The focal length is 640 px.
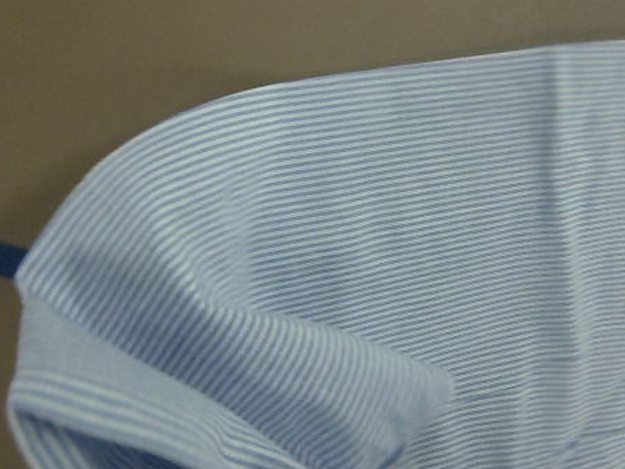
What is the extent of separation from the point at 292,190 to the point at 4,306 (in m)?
0.10

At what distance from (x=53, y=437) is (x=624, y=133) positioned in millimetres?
250

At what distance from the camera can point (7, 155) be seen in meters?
0.18

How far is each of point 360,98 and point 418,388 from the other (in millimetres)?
101

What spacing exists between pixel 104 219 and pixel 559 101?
0.607 ft

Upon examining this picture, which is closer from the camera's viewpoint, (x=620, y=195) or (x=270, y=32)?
(x=270, y=32)

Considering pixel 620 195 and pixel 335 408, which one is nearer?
pixel 335 408

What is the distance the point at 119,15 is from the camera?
19.3 cm

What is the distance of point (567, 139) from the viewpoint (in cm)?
26.7

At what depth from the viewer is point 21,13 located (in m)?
0.18

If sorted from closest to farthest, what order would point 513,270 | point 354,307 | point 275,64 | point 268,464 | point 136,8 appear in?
1. point 268,464
2. point 136,8
3. point 275,64
4. point 354,307
5. point 513,270

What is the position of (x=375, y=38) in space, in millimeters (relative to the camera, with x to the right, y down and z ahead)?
(22, -70, 229)

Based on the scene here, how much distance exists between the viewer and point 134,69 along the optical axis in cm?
19.7

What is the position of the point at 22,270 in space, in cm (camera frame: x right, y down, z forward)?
(-8.2, 1.0, 17.7)

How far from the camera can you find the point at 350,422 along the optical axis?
204mm

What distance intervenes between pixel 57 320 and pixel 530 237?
0.18m

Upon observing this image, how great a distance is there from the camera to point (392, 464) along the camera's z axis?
239 mm

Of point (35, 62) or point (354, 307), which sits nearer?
point (35, 62)

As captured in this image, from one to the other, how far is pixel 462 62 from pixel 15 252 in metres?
0.17

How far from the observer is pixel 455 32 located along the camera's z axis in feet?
0.79

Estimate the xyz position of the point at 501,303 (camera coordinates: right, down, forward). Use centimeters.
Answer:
(7.6, 2.8, 26.5)

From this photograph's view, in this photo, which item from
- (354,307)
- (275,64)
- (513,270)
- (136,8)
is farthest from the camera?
(513,270)

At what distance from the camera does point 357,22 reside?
8.87 inches
